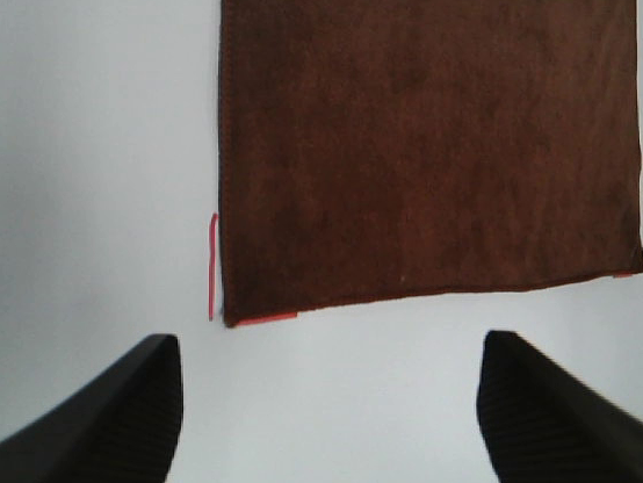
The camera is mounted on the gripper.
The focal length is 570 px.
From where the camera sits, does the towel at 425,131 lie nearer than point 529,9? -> yes
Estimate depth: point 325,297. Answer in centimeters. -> 24.4 cm
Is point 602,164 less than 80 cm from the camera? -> yes
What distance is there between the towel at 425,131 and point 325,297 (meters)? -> 0.098 m
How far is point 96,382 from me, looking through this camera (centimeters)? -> 9.6 cm
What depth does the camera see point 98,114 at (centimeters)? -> 18.8 cm
